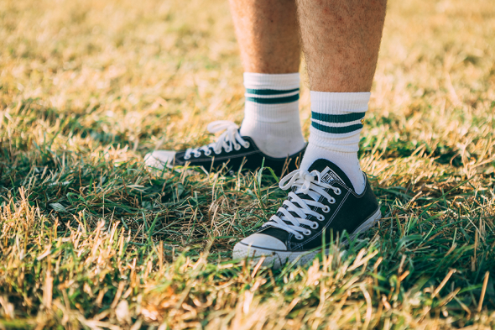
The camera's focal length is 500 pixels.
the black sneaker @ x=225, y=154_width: 0.094 m
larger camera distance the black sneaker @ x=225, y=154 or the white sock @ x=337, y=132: the black sneaker
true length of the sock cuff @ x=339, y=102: 0.089 m
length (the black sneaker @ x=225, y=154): 0.307 m
